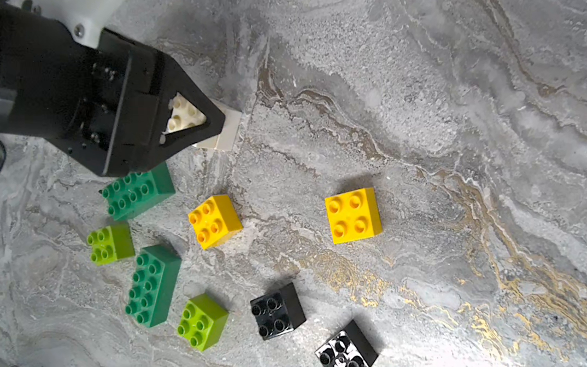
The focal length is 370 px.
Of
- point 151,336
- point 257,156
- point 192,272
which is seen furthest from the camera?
point 151,336

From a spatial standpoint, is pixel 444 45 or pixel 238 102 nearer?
pixel 444 45

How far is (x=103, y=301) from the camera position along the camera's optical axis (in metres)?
0.419

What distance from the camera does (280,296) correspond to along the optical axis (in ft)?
0.936

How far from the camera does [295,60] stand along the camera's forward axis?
0.972 ft

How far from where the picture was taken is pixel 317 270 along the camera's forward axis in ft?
0.947

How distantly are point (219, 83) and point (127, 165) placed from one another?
0.126 m

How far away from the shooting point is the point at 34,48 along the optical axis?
0.689ft

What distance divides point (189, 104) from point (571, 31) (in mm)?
250

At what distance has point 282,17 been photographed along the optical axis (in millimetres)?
302

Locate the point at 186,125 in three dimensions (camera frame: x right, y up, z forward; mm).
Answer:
(-72, 37, 279)

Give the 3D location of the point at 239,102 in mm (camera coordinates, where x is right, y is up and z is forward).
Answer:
(-42, 63, 326)

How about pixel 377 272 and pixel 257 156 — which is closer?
pixel 377 272

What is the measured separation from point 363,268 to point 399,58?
0.472 feet

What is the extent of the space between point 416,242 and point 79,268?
368mm

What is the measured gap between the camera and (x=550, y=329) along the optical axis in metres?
0.202

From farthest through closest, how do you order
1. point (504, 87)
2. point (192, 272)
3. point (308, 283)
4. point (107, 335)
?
1. point (107, 335)
2. point (192, 272)
3. point (308, 283)
4. point (504, 87)

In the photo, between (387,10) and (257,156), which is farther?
(257,156)

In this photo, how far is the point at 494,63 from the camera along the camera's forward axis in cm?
21.9

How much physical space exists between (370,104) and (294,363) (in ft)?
0.668

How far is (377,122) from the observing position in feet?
0.857

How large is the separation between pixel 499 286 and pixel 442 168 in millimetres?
82

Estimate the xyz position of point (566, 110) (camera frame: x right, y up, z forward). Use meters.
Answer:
(0.164, 0.042, 0.198)
